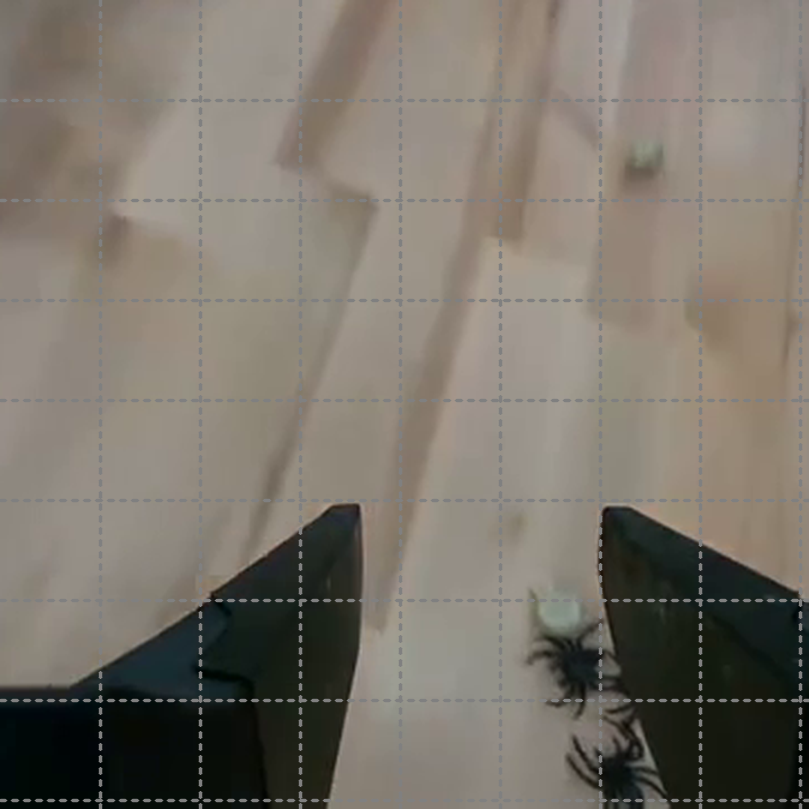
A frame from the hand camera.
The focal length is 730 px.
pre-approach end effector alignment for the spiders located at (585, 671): right: 4.2 centimeters / down: 9.9 centimeters
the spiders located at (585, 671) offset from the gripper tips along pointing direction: 9.0 centimeters
